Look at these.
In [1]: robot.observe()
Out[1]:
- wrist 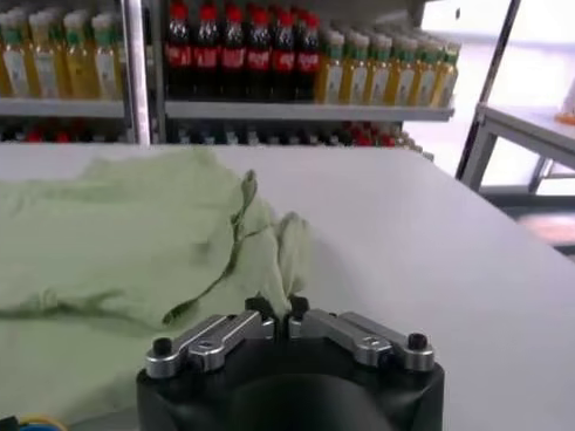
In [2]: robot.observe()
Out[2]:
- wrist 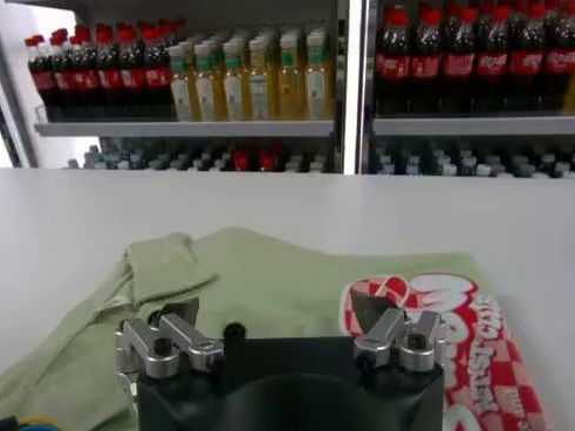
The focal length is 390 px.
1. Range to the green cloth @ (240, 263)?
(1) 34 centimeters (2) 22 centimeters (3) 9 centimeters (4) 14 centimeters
1
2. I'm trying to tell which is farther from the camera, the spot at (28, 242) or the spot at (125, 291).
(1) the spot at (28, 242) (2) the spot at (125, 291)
1
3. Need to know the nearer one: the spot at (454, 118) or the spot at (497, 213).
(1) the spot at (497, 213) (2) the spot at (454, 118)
1
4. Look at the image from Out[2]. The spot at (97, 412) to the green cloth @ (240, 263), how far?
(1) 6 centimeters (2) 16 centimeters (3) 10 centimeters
2
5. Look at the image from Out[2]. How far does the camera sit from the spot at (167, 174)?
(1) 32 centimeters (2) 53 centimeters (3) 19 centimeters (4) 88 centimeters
2
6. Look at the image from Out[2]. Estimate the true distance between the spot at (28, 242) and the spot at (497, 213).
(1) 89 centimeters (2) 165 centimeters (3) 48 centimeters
3
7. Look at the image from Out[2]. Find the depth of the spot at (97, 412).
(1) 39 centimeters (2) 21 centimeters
2
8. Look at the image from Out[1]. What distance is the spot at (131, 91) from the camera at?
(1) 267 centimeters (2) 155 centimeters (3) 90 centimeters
3
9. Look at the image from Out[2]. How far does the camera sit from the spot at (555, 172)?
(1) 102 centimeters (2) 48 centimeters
1
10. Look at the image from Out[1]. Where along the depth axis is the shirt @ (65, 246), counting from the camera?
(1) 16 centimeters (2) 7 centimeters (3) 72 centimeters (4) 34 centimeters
4
